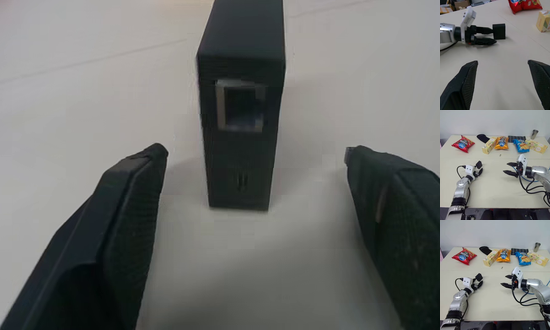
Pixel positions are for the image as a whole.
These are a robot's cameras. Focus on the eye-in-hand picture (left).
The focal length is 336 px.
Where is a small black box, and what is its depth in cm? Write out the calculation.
Position in the image: (242, 89)
Endpoints: (200, 95), (281, 95)
Size in pixels = 281 − 200 = 81 px
True size ≈ 1.8 cm
Depth = focal length × true size ÷ size in pixels = 336 × 1.8 ÷ 81 = 7.5 cm
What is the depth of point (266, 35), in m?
0.076
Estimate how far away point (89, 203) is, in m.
0.067
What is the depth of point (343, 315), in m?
0.080
